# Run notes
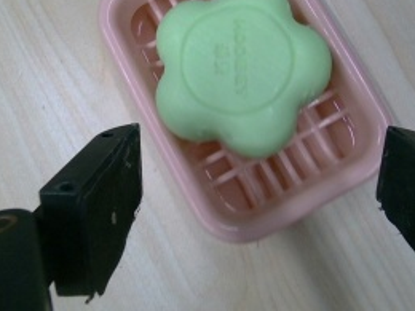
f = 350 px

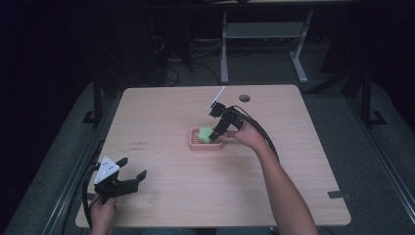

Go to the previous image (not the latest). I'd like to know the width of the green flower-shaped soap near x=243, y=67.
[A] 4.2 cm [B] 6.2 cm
B
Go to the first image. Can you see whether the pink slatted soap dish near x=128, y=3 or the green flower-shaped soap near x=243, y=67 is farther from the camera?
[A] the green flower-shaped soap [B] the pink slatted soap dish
B
